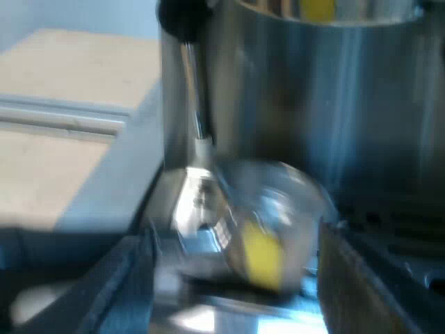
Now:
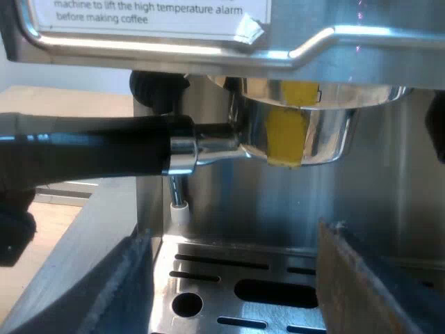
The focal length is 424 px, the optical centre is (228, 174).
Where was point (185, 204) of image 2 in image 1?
[209, 137]
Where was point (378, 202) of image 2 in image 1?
[397, 136]
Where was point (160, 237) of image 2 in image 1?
[184, 169]
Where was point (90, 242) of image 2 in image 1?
[119, 172]
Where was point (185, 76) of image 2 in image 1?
[210, 6]
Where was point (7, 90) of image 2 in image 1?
[33, 32]
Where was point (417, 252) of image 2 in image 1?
[432, 186]
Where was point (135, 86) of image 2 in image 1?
[162, 16]
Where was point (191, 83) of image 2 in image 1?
[216, 13]
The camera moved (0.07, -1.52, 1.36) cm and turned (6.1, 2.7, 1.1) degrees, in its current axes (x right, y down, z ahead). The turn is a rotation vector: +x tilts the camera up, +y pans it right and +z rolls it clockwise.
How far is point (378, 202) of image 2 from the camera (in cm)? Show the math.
In image 1: (397, 136)
Lens distortion: small
Corrected for the turn = (397, 136) rotated by (-6.1, -2.7, -1.1) degrees = (373, 179)
Disparity in y = 179 - 202 = -23 px
Pixels from centre = 179 - 174 = 5 px
Depth = (focal length * move down - pixels from centre * move ahead) / disparity = (424 * (-1.52) - 5 * 1.36) / (-23) = (-644.48 - 6.8) / (-23) = -651.28 / (-23) = 28.3 cm
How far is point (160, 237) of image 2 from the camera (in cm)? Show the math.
In image 1: (184, 169)
Lens distortion: small
Corrected for the turn = (184, 169) rotated by (-6.1, -2.7, -1.1) degrees = (164, 215)
Disparity in y = 215 - 237 = -22 px
Pixels from centre = 215 - 174 = 41 px
Depth = (focal length * move down - pixels from centre * move ahead) / disparity = (424 * (-1.52) - 41 * 1.36) / (-22) = (-644.48 - 55.76) / (-22) = -700.24 / (-22) = 31.8 cm
